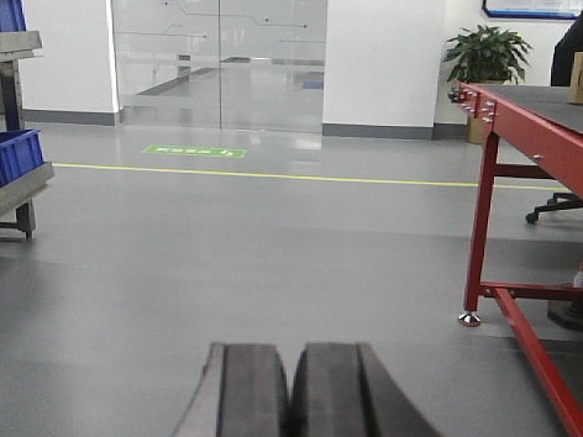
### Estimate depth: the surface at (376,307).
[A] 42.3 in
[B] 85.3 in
B

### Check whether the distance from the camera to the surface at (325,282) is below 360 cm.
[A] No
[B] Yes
B

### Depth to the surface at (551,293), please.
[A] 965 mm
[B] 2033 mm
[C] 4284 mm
B

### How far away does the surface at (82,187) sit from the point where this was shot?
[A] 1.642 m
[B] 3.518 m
B

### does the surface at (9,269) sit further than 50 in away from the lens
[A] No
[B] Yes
B

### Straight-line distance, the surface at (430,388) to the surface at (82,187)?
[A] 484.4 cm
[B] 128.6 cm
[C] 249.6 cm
C

